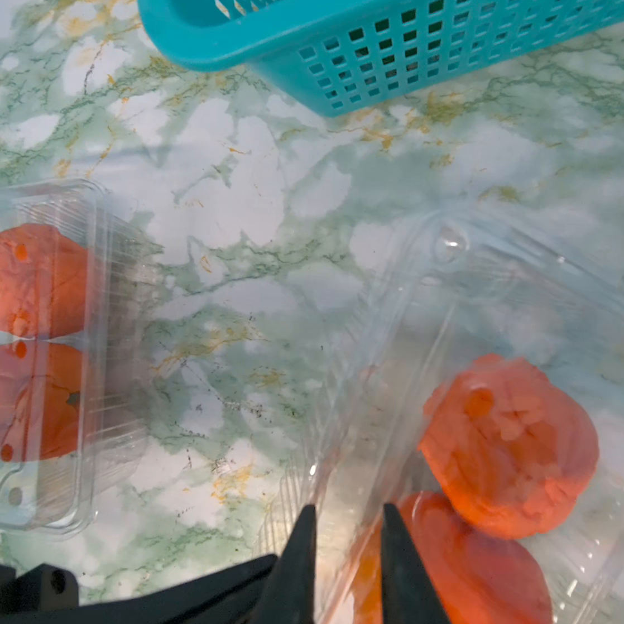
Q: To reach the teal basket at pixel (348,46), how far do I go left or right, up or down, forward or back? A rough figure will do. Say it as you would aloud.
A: right: zero centimetres; up: eleven centimetres; forward: thirteen centimetres
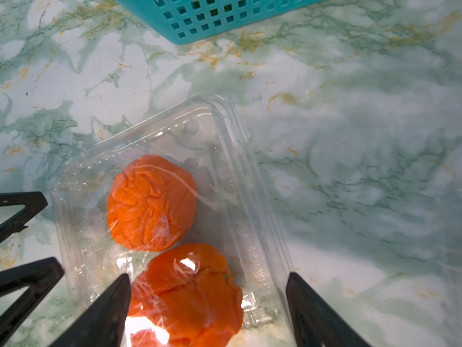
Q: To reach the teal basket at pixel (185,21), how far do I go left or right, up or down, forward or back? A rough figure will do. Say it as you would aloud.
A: left: two centimetres; up: twelve centimetres; forward: thirteen centimetres
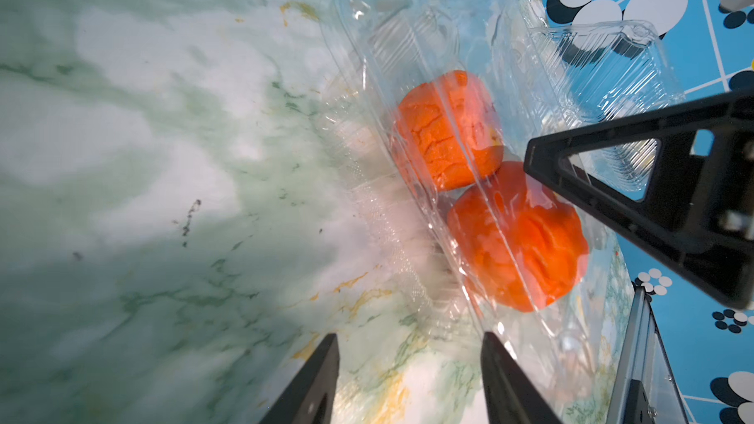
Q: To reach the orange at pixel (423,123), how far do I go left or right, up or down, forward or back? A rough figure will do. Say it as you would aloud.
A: right: one centimetre; up: five centimetres; forward: eight centimetres
